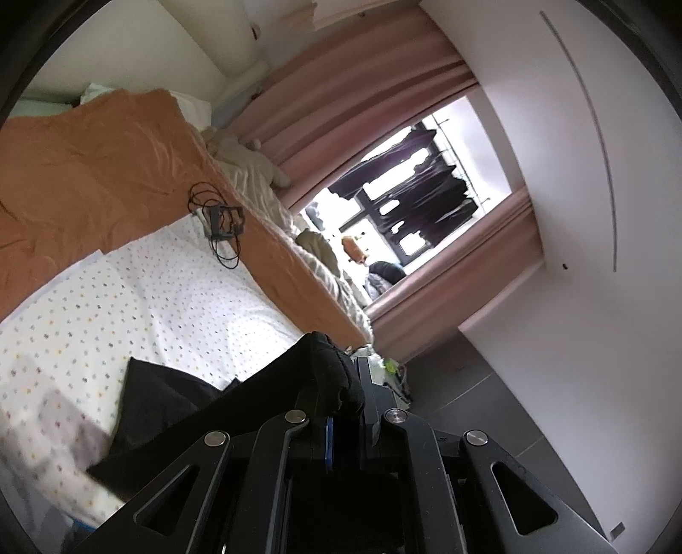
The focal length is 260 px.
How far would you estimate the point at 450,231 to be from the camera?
226.9cm

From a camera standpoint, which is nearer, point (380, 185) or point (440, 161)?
point (440, 161)

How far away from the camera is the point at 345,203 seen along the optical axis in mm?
2633

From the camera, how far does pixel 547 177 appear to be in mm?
1340

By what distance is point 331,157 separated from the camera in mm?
1519

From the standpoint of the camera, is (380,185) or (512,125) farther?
(380,185)

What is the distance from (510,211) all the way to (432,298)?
3.364 ft

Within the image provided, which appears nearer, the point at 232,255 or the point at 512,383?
the point at 232,255

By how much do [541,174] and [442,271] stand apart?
1156mm

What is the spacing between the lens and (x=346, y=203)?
2.636 m

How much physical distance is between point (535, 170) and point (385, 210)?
5.184ft

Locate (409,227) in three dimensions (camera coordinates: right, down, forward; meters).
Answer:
(0.601, -0.607, 2.244)

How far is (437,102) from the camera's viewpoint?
1369 millimetres

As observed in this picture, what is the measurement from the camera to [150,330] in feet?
1.279

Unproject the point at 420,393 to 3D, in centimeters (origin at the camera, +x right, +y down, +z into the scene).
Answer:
(65.0, 82.6, 203.0)

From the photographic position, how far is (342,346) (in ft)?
4.164

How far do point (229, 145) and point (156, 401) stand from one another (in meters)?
1.469

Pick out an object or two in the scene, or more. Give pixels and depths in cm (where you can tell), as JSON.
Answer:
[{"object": "orange blanket", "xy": [84, 171]}, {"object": "tangled black cable", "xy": [225, 221]}, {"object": "flower-print sheet", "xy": [140, 298], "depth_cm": 40.7}, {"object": "large black garment", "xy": [178, 408], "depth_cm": 33.3}]
